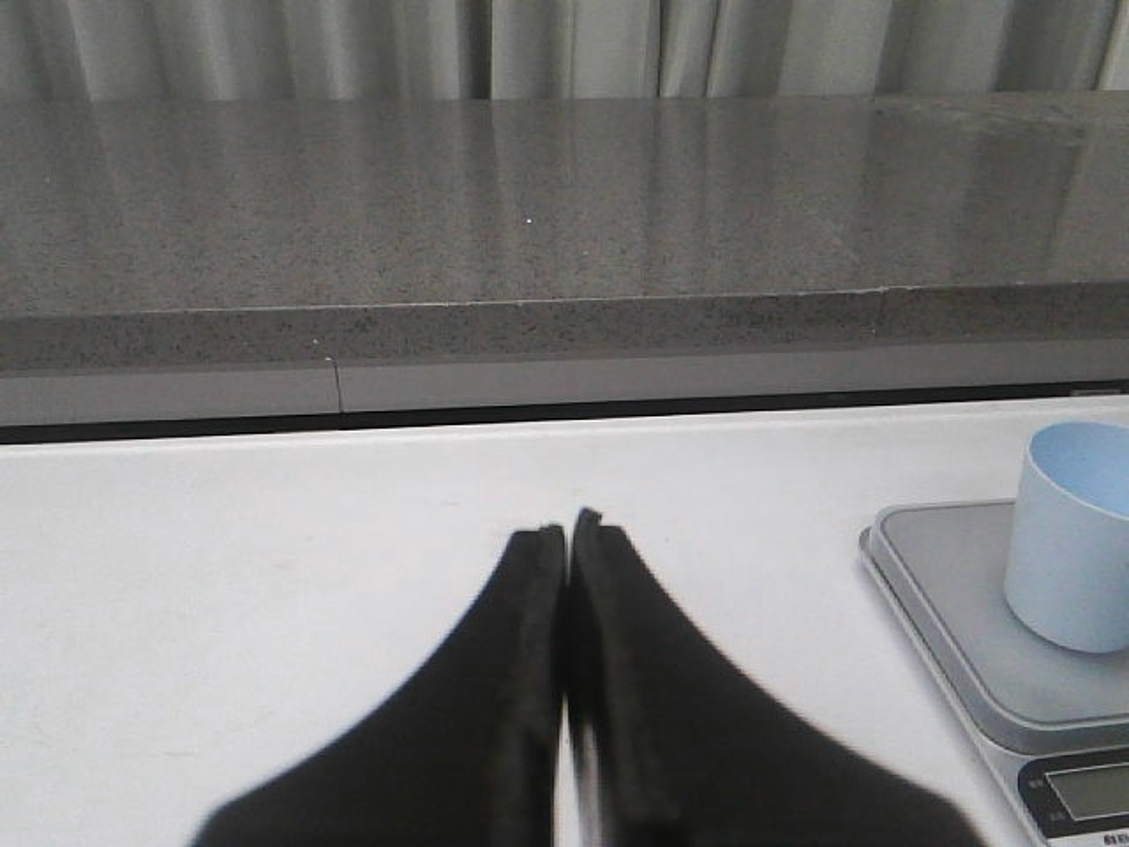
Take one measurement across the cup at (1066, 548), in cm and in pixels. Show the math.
True size ~ 9.8 cm
Opposite edges: (1066, 422), (1066, 646)
Size in pixels = 646 - 422 = 224 px
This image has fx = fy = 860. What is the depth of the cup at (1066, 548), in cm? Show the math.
Depth = focal length * true size / size in pixels = 860 * 9.8 / 224 = 37.6 cm
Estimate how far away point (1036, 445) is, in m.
0.383
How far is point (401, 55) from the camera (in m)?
1.110
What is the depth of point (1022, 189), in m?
0.781
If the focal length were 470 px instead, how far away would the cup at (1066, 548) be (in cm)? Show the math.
Depth = focal length * true size / size in pixels = 470 * 9.8 / 224 = 20.6 cm
